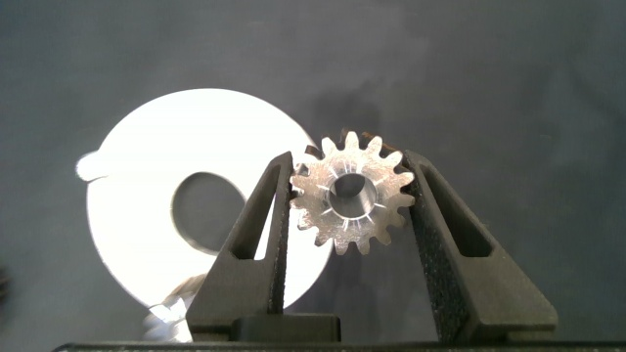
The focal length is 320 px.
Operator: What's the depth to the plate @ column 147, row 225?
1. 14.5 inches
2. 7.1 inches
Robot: 2
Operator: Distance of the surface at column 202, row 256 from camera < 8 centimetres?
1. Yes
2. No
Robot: 2
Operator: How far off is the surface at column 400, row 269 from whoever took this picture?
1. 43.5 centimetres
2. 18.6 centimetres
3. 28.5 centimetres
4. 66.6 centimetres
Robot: 2
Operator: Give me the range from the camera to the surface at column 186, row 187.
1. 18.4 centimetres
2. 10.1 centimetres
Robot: 1
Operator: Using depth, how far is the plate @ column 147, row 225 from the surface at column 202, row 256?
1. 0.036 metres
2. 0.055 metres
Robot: 1
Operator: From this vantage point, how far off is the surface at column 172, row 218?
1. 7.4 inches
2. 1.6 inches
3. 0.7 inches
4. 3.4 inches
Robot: 1
